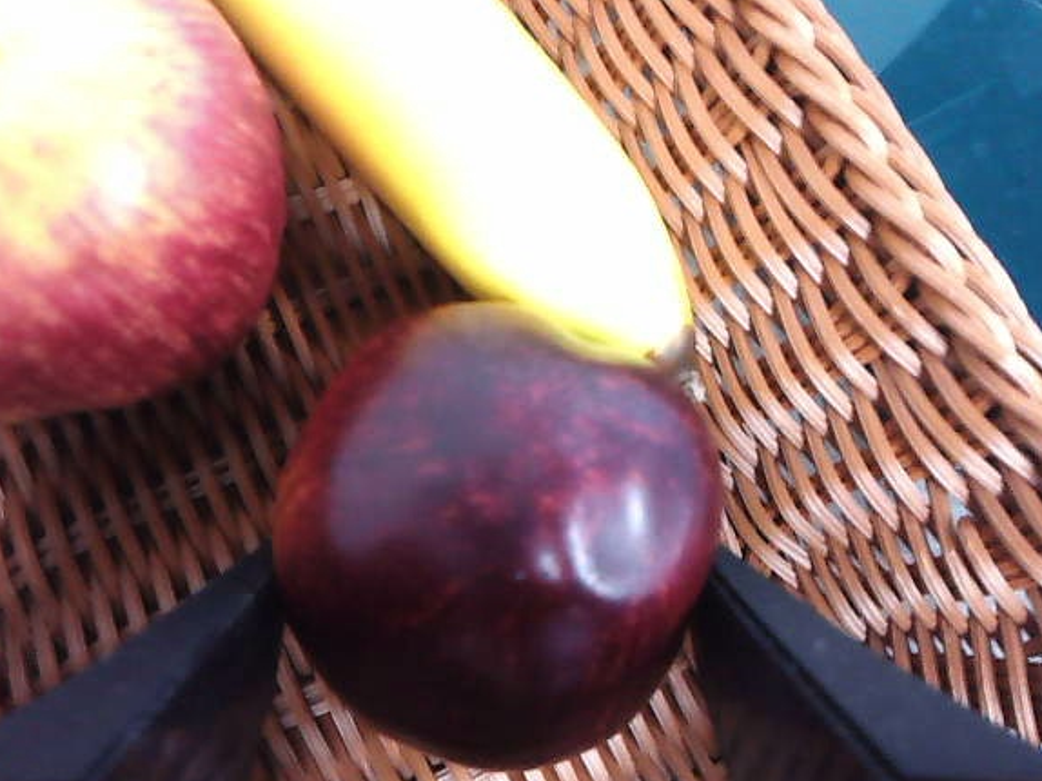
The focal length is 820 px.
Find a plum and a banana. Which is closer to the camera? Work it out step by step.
Plum: pixel (498, 531), depth ≈ 8.8 cm
Banana: pixel (442, 128), depth ≈ 12.9 cm
Depths: 8.8 < 12.9
Closer to the camera: plum
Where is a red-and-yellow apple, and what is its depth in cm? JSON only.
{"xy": [68, 164], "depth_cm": 9.7}
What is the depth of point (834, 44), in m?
0.126
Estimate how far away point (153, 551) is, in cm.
14.8
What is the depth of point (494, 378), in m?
0.099
